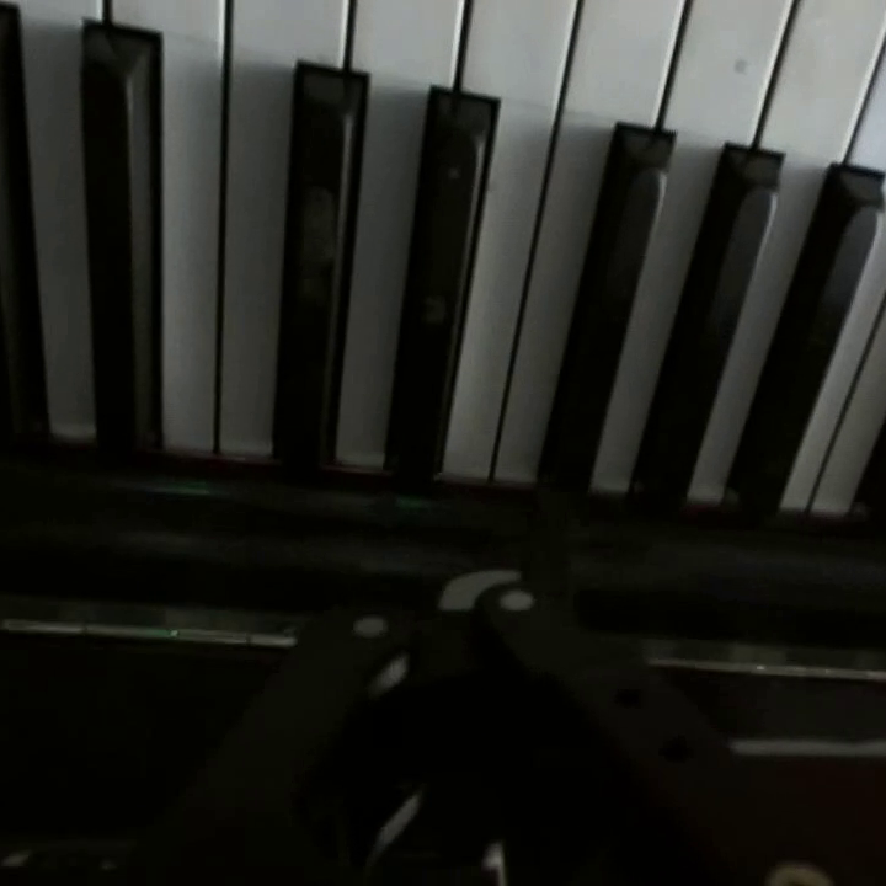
Which sideways nudge to the black keys seen at (325, 251) is the risky one with the thin metal strip nearby, right or left from the camera's view?
A) left
B) right
A
From the viewpoint of someone facing the lens, which side is the thin metal strip on when compared to the black keys seen at (325, 251), left or right?
A) right
B) left
A
If a scanner read this picture from top to bottom, which of the thin metal strip or the black keys seen at (325, 251) would get scanned last?
A) the thin metal strip
B) the black keys
A
